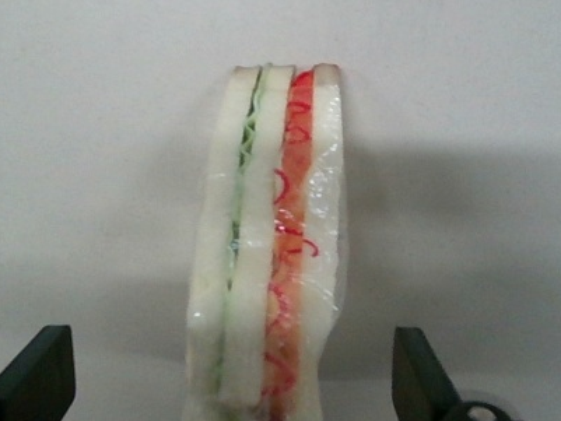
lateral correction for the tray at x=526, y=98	right
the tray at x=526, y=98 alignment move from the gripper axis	right: 12.1 cm / up: 6.7 cm
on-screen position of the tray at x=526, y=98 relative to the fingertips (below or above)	above
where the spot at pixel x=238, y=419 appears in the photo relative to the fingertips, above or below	below
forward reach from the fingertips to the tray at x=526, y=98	8.3 cm
